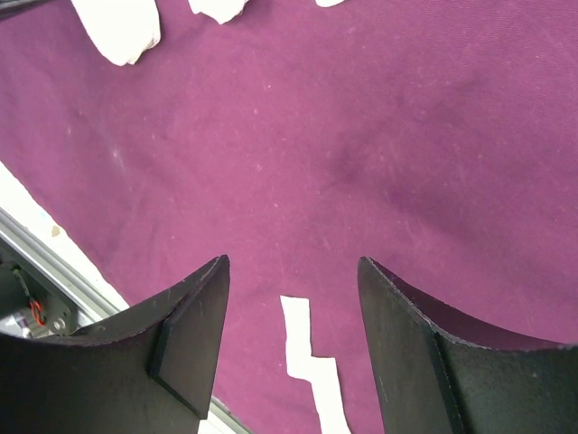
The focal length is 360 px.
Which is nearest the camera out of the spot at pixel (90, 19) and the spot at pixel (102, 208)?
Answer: The spot at pixel (90, 19).
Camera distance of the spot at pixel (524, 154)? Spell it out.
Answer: Seven inches.
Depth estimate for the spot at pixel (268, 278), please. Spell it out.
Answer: Eleven inches.
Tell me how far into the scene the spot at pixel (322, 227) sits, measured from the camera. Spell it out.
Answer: Nine inches.
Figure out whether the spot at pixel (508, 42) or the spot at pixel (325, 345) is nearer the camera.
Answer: The spot at pixel (508, 42).
